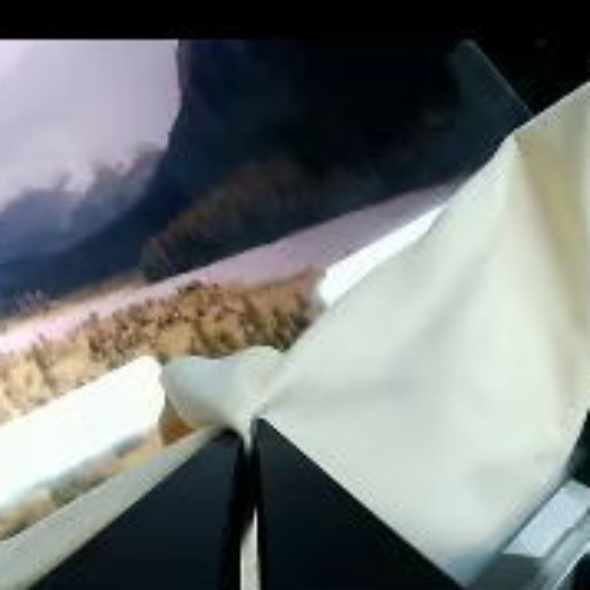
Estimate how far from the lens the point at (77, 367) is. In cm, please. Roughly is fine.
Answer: Roughly 64 centimeters.
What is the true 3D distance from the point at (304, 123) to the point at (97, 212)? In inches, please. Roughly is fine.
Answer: Roughly 12 inches.
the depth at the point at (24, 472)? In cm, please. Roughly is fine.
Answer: Roughly 58 centimeters.
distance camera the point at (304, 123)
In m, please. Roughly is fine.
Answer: Roughly 0.93 meters.
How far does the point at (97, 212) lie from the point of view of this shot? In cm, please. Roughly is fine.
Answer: Roughly 72 centimeters.
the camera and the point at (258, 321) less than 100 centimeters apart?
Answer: Yes.
